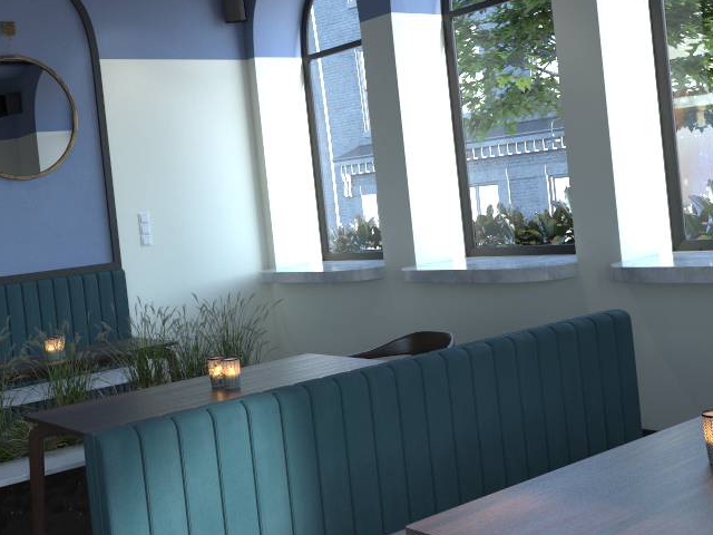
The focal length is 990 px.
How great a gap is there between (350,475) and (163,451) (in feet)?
2.10

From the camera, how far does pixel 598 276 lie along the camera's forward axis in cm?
552

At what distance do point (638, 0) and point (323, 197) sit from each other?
326 centimetres

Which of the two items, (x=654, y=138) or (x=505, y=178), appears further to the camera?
(x=505, y=178)

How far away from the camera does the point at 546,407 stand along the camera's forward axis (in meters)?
3.51

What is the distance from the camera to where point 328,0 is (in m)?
7.74

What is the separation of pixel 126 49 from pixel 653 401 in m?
4.37

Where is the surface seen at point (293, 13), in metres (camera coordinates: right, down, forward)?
(-0.51, -2.05, 7.91)

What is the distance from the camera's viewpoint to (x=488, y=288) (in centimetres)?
615

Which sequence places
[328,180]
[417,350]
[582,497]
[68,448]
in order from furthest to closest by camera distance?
[328,180]
[417,350]
[68,448]
[582,497]

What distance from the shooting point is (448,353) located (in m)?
3.24

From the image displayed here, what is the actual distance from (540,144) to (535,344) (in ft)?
10.1

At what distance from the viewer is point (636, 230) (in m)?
5.48

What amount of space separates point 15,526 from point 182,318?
3408mm

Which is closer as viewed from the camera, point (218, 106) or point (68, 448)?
point (68, 448)

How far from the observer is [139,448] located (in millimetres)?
2506

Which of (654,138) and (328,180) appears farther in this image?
(328,180)

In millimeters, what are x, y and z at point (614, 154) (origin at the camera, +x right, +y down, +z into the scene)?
(1374, -607, 5368)

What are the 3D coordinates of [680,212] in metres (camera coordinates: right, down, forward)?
(1.80, -0.31, 5.63)

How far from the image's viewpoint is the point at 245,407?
2727 millimetres

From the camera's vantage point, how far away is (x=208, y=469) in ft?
8.63

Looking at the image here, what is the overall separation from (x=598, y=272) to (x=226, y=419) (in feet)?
10.9

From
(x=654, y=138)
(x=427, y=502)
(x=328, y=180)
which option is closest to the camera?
(x=427, y=502)
